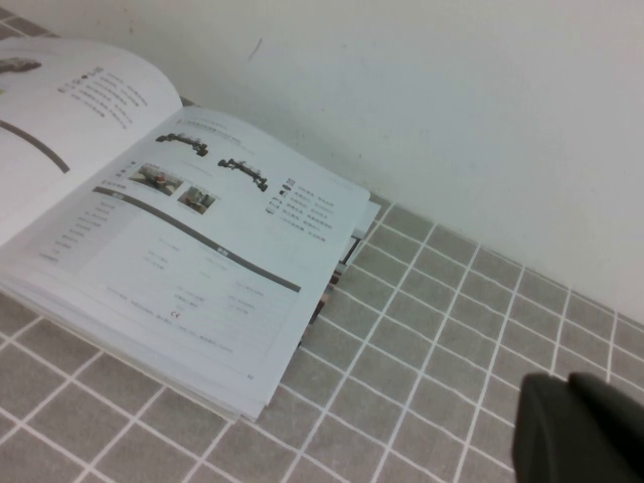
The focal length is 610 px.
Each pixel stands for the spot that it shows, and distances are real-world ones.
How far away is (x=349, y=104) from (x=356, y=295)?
0.634ft

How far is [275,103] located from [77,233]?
10.13 inches

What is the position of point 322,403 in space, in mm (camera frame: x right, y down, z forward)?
(2, 99, 409)

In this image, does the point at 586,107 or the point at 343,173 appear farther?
the point at 343,173

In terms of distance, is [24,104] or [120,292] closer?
[120,292]

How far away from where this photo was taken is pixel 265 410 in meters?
0.392

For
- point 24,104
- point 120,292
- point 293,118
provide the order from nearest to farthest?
point 120,292
point 24,104
point 293,118

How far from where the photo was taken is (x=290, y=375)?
419 mm

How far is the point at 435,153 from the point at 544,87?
114 mm

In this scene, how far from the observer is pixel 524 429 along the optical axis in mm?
113

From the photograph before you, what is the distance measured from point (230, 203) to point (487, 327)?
0.791 feet

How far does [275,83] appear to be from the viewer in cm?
59.9

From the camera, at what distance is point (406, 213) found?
61.0 cm

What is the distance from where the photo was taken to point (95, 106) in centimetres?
53.0

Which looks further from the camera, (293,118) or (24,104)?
(293,118)

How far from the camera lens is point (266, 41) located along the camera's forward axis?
57.7 centimetres

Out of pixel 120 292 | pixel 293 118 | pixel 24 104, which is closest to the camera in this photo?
pixel 120 292

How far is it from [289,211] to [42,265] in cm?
20.5

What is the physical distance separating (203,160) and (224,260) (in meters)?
0.119

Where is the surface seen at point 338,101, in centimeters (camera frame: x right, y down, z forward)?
(1.7, -14.7, 58.1)

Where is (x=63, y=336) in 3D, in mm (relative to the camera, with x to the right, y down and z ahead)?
(-162, 52, 390)

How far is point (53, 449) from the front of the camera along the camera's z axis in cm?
33.4

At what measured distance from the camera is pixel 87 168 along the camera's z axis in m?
0.487
